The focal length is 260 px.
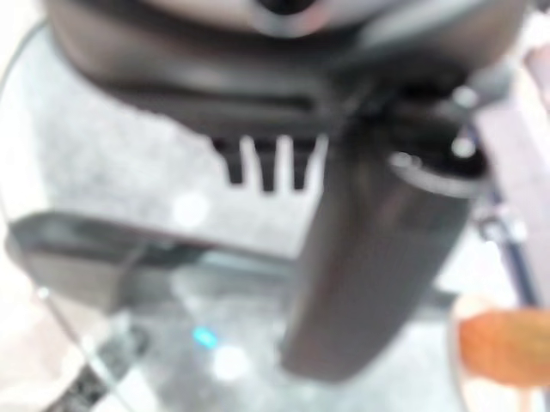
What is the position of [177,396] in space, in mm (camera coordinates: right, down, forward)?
(-176, 291, 420)

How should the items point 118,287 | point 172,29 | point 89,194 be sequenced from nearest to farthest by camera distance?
point 172,29 → point 118,287 → point 89,194

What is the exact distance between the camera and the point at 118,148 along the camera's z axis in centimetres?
49.3

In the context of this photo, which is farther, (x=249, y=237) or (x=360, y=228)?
(x=249, y=237)

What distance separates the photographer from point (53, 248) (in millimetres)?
196

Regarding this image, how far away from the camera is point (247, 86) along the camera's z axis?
4.7 cm

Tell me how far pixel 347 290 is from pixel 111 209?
20.22 inches

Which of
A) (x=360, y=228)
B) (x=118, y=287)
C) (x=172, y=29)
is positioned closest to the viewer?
(x=172, y=29)

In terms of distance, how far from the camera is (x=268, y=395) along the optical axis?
48.3 cm

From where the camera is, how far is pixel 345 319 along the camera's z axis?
8.3 centimetres

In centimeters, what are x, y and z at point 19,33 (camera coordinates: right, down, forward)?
(-52.2, -35.7, 48.9)

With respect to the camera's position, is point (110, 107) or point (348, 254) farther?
point (110, 107)

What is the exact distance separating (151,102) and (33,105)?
612mm

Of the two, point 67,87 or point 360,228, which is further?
point 67,87

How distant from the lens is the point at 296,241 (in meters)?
0.65

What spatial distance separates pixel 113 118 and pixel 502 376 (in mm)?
702

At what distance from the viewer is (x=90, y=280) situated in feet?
0.79

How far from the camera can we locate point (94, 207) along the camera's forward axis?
45.6 cm

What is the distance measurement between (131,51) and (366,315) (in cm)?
8.3

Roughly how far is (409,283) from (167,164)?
1.799 ft

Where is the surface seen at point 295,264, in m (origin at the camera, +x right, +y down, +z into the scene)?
(0.003, 0.018, 0.096)

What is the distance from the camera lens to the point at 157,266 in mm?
226
